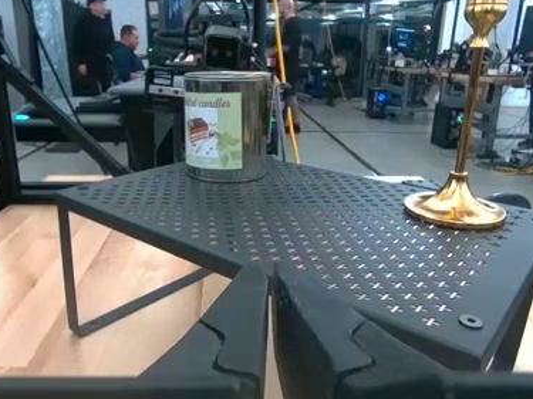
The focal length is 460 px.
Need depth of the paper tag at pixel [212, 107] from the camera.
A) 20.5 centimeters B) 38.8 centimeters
B
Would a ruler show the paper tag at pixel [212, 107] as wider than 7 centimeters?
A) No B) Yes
A
